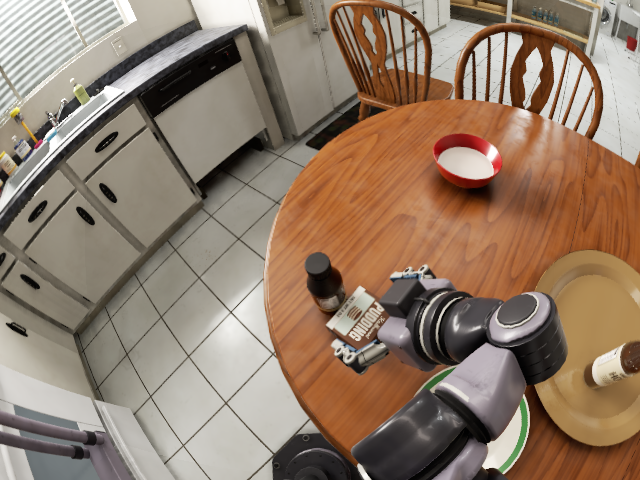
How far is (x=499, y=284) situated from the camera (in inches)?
17.37

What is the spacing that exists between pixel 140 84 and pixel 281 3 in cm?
94.2

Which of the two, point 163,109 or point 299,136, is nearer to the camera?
point 163,109

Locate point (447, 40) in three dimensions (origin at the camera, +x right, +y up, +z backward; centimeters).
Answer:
(155.3, 243.0, -285.1)

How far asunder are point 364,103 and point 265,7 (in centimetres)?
76.3

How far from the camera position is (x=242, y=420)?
3.487 feet

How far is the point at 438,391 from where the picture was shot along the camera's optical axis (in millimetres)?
148

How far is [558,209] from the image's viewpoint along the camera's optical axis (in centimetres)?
49.2

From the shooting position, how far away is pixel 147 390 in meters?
1.192

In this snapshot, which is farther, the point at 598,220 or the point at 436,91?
the point at 436,91

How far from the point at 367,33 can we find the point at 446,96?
1402mm

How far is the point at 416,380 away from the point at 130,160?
1.528 meters

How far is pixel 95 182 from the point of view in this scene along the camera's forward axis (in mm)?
1161

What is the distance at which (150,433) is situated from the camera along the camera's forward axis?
105.8cm

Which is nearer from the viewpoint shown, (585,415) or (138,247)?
(585,415)

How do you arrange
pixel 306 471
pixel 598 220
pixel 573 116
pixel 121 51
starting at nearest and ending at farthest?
pixel 598 220 → pixel 306 471 → pixel 121 51 → pixel 573 116

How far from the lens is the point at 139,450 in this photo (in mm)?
880

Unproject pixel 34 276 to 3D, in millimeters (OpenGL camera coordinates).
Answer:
(-1481, -189, -1041)

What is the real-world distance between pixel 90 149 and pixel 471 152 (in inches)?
59.37

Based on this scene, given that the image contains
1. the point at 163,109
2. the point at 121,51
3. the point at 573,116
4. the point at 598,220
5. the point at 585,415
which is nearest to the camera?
the point at 585,415

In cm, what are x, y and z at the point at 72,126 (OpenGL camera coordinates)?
(-144.7, 66.3, -123.8)

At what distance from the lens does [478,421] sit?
0.390 feet

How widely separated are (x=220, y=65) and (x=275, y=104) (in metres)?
0.530
